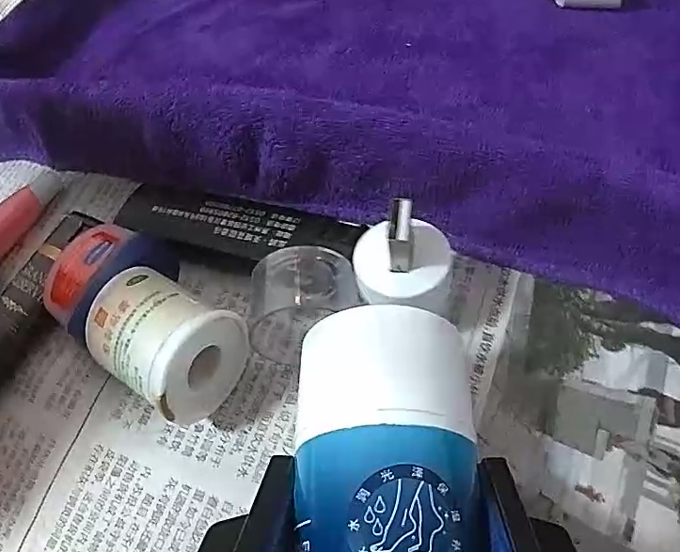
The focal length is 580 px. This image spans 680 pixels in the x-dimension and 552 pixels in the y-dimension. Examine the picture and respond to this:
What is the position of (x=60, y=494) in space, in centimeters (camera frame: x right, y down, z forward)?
(-7.5, 5.5, 13.1)

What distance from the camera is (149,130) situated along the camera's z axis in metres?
0.170

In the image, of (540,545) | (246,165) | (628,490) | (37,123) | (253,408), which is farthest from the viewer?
(37,123)

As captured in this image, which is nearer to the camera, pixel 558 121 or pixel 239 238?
pixel 239 238

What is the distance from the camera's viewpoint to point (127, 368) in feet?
0.409

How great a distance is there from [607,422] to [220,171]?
128 mm

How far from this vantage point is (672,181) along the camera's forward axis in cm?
11.7

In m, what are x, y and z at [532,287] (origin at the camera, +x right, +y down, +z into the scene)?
(0.052, 0.003, 0.150)

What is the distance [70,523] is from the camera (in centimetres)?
12.6

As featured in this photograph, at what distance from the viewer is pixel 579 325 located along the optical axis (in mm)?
141

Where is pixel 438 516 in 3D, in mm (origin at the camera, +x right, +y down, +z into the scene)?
(15, 38, 85)

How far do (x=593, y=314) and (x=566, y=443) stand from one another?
3.7cm

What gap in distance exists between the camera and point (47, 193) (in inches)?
8.06

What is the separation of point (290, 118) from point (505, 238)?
0.064m

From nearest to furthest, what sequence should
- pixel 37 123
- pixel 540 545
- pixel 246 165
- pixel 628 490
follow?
pixel 540 545 → pixel 628 490 → pixel 246 165 → pixel 37 123

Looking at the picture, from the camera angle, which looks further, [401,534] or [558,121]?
[558,121]

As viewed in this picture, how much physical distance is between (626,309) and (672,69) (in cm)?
12.2

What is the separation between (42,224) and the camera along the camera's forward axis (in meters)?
0.195

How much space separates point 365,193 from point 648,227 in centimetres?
7.4

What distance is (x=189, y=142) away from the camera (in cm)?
16.7

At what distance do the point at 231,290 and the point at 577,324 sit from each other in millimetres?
96

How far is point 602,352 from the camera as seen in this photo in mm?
136
